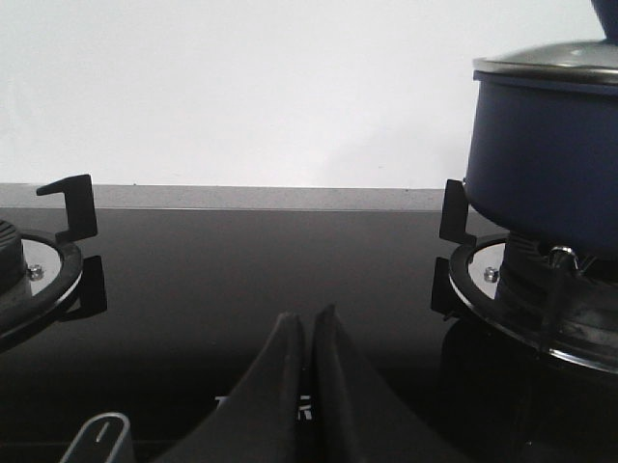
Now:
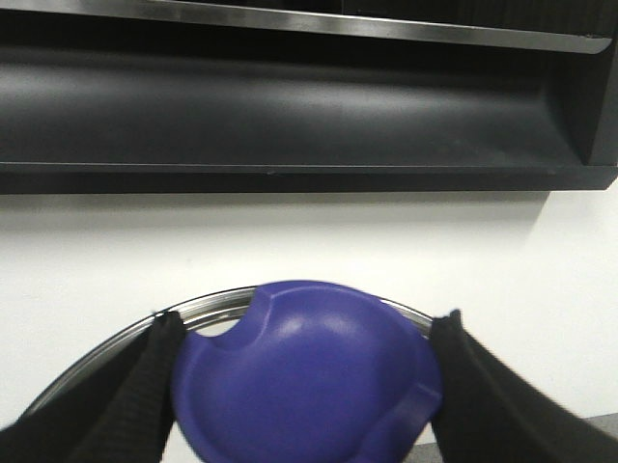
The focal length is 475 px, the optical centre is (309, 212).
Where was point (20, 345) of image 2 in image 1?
[197, 39]
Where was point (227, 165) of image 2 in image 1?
out of view
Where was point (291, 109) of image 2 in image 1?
out of view
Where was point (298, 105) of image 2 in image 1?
out of view
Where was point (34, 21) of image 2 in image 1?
out of view
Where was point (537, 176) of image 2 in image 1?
out of view
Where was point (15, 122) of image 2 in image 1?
out of view
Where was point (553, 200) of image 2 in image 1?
out of view
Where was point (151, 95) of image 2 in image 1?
out of view
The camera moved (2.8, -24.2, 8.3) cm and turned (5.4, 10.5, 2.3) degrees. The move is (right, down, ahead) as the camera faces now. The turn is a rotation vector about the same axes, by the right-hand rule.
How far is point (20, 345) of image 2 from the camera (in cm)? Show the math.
Same point in image 1: (197, 39)
Lens distortion: small
Corrected for the turn = (197, 39) rotated by (-5.4, -10.5, -2.3) degrees = (98, 86)
Parallax in y = 86 - 345 = -259 px
Pixels from centre = 86 - 212 = -126 px
Depth = (focal length * move down - pixels from centre * move ahead) / parallax = (475 * (-24.2) - (-126) * 8.3) / (-259) = (-11495 - (-1045.8)) / (-259) = -10449.2 / (-259) = 40.3 cm
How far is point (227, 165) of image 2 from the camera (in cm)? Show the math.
Same point in image 1: out of view, so can't triangulate
Estimated depth: about 34.7 cm
